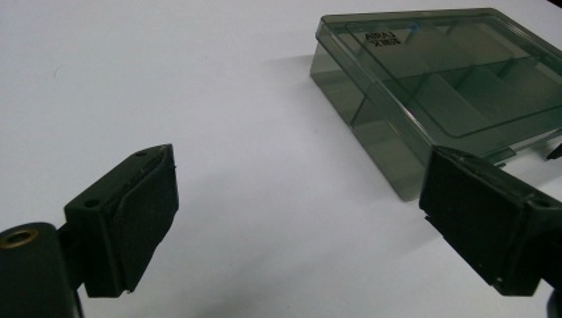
Distance from the surface at (74, 89) to the surface at (53, 196) in inches? Digits only.

3.1

dist the surface at (336, 168) to the surface at (383, 225) in inches? Digits only.

1.7

Distance of the surface at (245, 90) from the lens in inches? Digits only.

8.2

